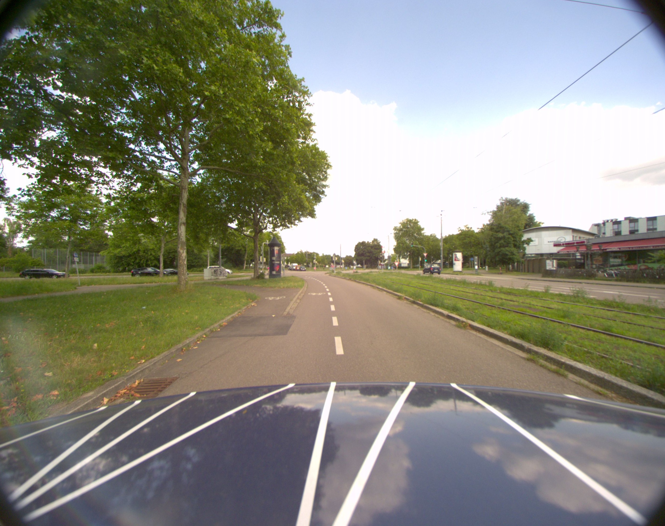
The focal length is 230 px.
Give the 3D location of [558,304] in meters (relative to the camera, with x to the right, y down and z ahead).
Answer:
(8.89, 1.53, 9.25)

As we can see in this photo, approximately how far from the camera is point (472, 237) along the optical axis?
62.5 m

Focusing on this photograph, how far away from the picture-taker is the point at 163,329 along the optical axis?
4.94 metres

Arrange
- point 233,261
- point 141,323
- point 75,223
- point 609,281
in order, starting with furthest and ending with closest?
1. point 233,261
2. point 75,223
3. point 609,281
4. point 141,323

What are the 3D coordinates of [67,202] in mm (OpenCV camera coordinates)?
(-30336, -7171, 26595)

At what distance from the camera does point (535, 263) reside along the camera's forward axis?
37196 millimetres

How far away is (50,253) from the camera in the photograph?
6398cm

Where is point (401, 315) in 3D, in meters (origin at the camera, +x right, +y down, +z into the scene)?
(2.14, 1.58, 7.35)

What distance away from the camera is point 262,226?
87.7ft

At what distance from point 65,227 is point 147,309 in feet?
101

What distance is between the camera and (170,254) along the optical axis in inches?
2066

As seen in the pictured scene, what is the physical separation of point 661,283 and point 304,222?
26.5 meters

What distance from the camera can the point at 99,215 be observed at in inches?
1156

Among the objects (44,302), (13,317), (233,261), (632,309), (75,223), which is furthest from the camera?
(233,261)

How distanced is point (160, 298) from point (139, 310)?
9.55ft

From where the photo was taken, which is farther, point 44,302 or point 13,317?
point 44,302

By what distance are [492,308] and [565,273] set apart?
23.9 metres

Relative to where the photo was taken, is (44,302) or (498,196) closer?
(44,302)

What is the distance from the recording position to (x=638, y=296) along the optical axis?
11828 millimetres

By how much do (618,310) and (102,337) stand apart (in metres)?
14.6

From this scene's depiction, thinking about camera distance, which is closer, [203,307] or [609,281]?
[203,307]

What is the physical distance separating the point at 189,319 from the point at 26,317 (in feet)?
16.8

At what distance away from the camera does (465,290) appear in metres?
14.2
